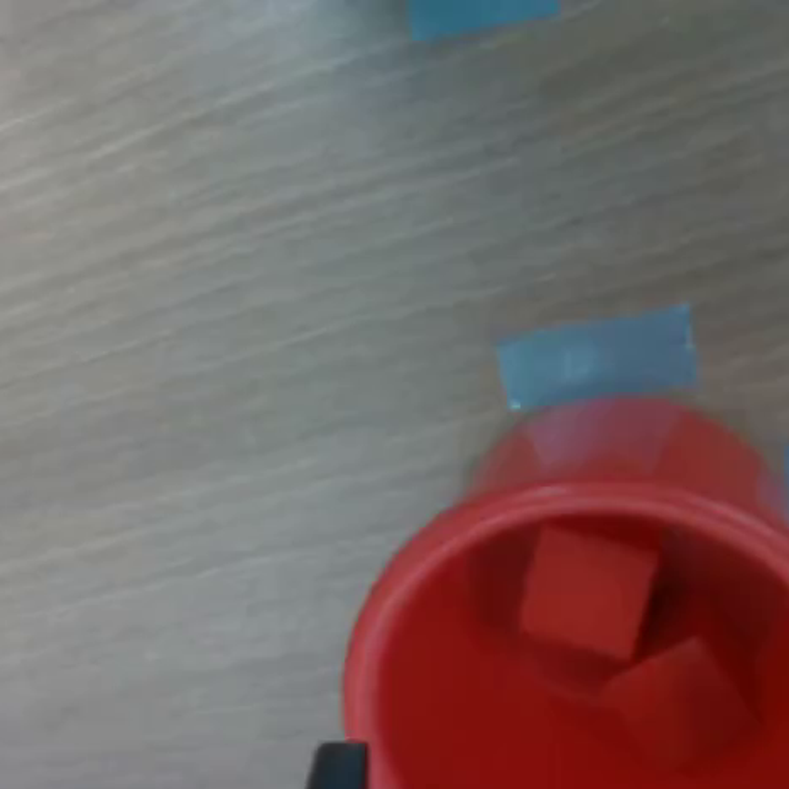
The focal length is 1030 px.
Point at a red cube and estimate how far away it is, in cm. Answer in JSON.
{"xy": [585, 583], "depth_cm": 22.9}
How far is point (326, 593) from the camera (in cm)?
26.8
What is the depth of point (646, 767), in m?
0.23
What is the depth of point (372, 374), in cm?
24.6
